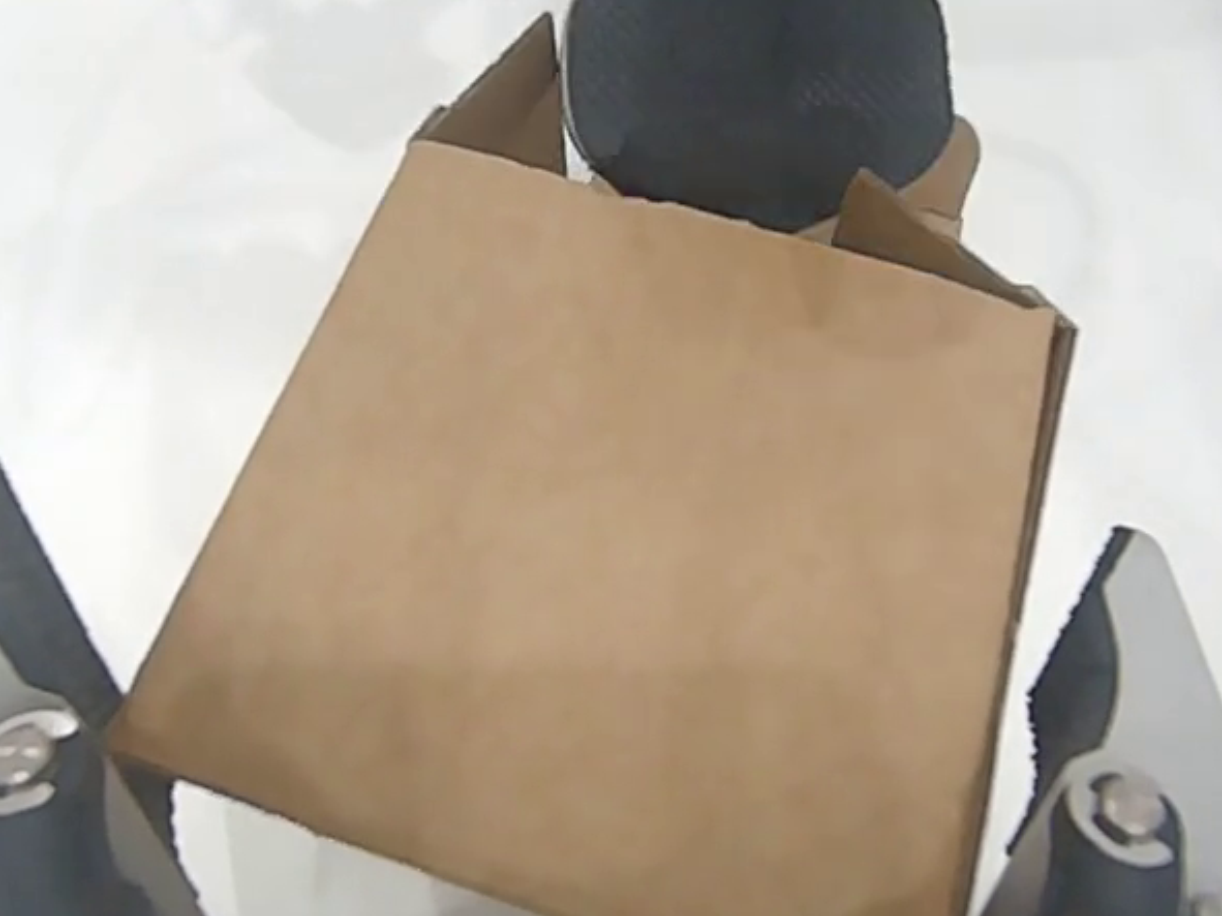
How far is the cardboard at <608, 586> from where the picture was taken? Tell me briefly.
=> The range from the camera to the cardboard at <608, 586> is 100 mm.
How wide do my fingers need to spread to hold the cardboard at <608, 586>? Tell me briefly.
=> In reality, the cardboard at <608, 586> is 83 mm wide.
